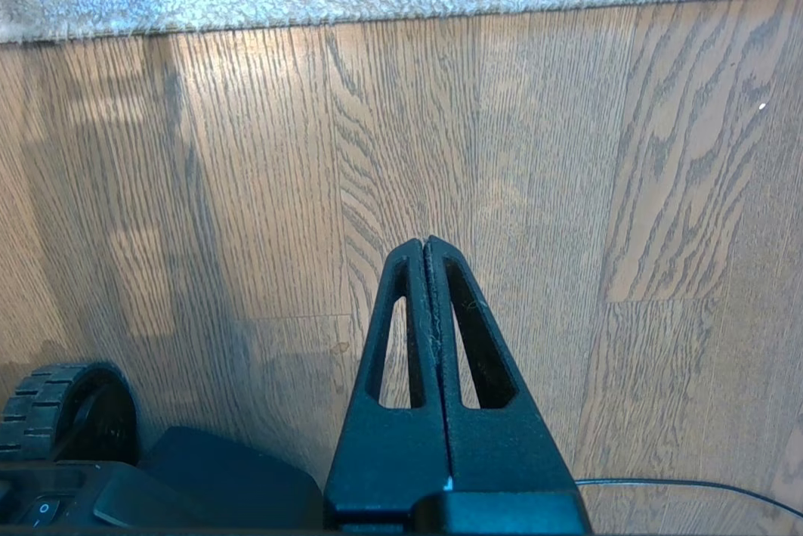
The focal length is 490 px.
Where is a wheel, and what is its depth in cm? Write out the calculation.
Position in the image: (69, 409)
Opposite edges: (2, 412), (134, 412)
Size in pixels = 134 − 2 = 132 px
Real size ≈ 12.4 cm
Distance = focal length × real size / size in pixels = 490 × 12.4 / 132 = 46.0 cm
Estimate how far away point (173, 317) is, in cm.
50.0
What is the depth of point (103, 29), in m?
0.382
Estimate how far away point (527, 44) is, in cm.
39.0
